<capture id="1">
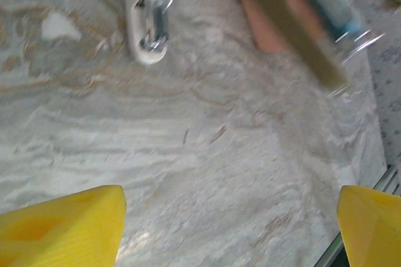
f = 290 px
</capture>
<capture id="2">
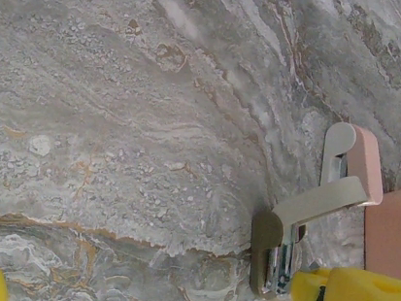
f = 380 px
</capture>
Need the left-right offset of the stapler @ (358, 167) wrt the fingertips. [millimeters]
150 millimetres right
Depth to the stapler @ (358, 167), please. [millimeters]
About 293 millimetres
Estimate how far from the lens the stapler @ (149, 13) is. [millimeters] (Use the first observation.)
About 200 millimetres
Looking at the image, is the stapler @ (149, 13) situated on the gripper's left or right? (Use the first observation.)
Left
